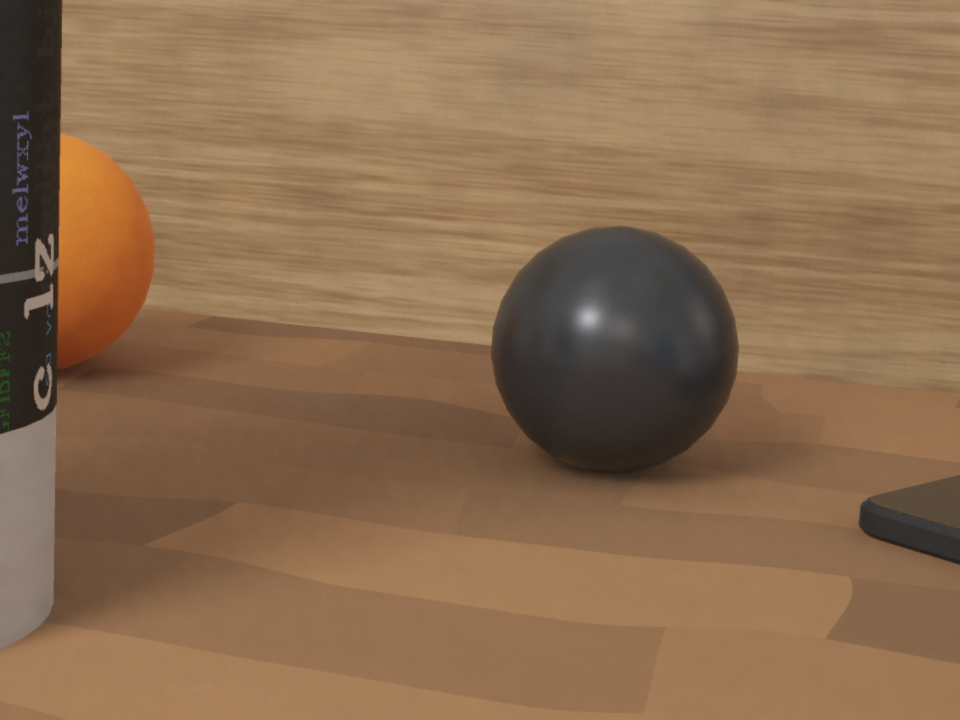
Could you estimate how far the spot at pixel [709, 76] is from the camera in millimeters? 721 mm
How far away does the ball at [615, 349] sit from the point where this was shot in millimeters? 413 mm
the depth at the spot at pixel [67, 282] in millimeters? 493 mm
